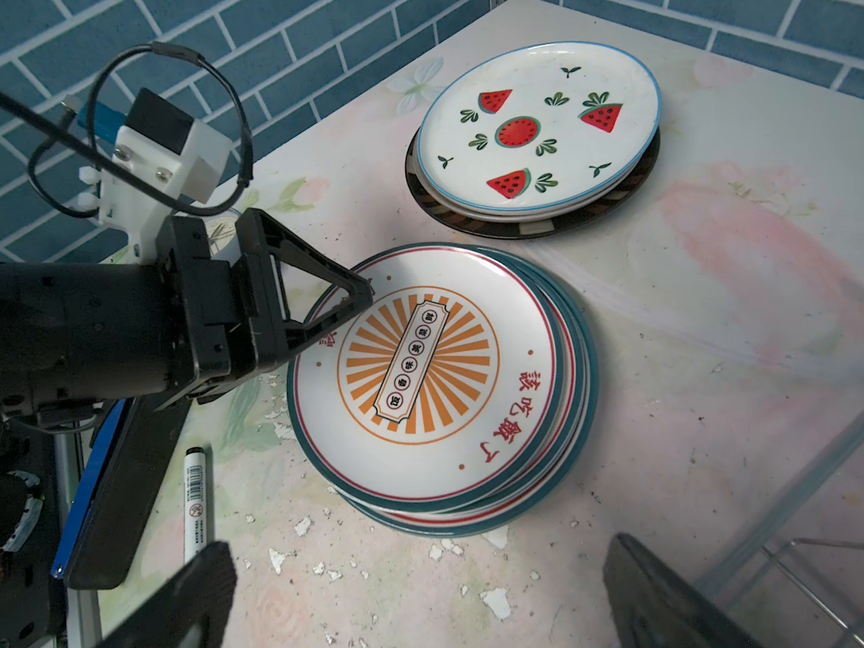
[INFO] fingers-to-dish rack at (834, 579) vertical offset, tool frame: down by 100 mm
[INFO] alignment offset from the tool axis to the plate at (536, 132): right by 118 mm, up by 84 mm
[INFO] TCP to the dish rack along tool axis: 57 mm
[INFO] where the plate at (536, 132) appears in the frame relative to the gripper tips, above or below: above
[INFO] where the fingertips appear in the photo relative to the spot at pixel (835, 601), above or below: above
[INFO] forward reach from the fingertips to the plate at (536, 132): 335 mm
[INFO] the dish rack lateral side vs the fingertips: right
